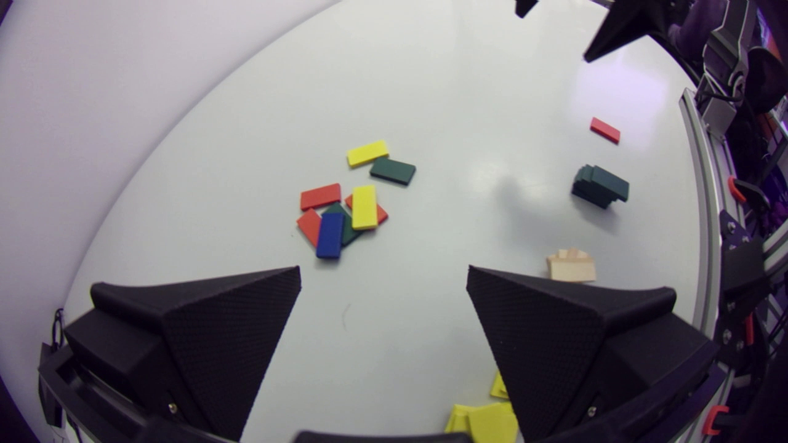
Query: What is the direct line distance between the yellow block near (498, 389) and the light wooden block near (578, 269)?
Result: ~106 mm
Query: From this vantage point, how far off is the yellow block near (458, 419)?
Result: ~129 mm
